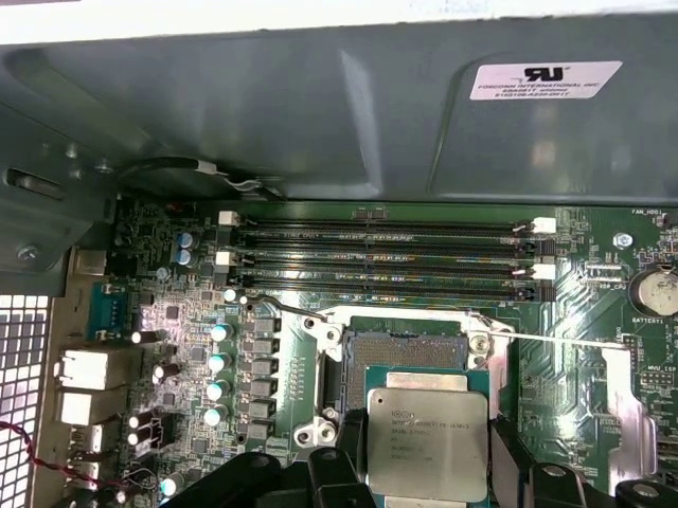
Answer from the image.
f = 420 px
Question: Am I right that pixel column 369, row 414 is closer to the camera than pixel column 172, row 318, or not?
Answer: yes

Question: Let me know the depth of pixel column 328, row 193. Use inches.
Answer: about 8.3 inches

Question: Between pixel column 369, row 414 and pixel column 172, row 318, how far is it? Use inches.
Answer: about 4.9 inches

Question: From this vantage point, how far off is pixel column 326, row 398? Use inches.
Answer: about 8.0 inches

